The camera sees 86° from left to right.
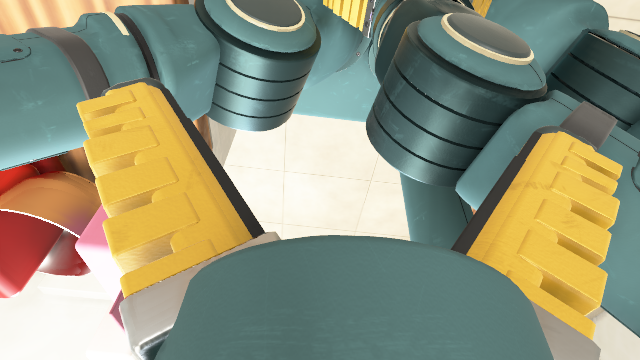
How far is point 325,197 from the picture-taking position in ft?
6.884

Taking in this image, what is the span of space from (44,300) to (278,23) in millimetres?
3564

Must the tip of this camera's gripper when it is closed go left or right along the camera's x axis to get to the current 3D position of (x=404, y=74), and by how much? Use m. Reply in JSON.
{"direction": "right", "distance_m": 0.029}

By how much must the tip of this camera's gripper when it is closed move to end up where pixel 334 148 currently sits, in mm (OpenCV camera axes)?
(68, -154, 1701)

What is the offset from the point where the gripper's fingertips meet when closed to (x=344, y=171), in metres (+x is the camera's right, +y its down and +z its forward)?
(0.129, -0.034, 1.817)

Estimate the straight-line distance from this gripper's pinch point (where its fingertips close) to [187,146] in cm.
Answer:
5.4

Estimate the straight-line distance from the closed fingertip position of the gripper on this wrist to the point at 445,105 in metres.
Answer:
0.055

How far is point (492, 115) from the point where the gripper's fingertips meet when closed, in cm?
6.9

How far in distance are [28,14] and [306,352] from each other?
68.3 centimetres

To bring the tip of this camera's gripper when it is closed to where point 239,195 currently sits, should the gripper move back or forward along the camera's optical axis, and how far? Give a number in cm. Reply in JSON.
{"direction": "back", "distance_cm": 4.1}

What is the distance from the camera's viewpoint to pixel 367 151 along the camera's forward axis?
5.975 ft

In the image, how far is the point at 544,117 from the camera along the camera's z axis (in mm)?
134

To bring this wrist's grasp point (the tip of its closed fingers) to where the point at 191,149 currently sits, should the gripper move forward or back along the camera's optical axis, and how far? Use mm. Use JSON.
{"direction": "back", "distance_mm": 34}

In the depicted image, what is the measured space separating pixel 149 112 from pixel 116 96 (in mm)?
12

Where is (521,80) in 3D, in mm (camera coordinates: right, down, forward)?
(82, -41, 139)

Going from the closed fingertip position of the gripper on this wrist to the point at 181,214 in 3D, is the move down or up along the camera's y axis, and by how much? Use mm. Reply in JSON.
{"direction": "down", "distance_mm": 21}

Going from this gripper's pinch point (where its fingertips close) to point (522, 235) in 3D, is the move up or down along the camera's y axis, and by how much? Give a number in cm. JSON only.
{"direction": "down", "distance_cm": 2.6}

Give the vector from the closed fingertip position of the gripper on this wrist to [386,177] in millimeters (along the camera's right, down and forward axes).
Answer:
(370, -1, 1833)

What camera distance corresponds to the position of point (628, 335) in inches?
106.75

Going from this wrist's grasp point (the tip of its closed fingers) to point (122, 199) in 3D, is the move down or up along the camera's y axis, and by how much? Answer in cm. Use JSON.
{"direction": "down", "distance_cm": 1.8}
